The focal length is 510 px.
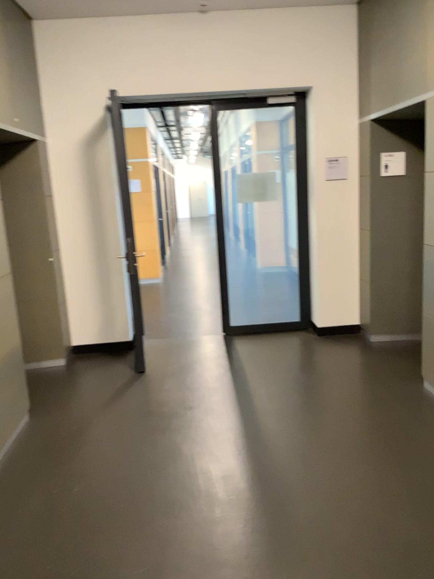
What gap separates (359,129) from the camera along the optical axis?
4.70 metres

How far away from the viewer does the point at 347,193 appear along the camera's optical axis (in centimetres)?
496

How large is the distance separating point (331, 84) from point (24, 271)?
135 inches

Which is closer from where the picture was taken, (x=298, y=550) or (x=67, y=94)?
(x=298, y=550)

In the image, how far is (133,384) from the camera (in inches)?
166

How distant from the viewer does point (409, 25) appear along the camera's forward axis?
359 cm

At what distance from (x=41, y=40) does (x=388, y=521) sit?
4792 mm

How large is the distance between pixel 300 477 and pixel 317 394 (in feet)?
3.66

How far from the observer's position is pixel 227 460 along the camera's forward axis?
300cm

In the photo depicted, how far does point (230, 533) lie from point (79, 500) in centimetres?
85

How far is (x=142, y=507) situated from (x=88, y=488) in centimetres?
38

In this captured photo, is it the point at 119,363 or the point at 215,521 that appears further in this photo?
the point at 119,363

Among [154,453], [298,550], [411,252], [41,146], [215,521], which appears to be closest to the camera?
[298,550]

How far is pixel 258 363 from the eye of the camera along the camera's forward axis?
179 inches

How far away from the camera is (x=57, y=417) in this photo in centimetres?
368

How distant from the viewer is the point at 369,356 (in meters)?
4.56

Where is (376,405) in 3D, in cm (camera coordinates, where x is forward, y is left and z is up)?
(357, -112, -82)

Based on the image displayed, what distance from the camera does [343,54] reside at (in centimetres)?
484

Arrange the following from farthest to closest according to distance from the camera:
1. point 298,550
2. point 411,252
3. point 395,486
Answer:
1. point 411,252
2. point 395,486
3. point 298,550

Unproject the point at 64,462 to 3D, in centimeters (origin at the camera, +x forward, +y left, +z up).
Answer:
(308, 92, -105)

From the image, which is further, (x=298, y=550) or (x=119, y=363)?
(x=119, y=363)

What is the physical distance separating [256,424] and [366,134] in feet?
9.35

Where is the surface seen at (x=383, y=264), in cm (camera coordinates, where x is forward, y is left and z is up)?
(474, -156, 24)
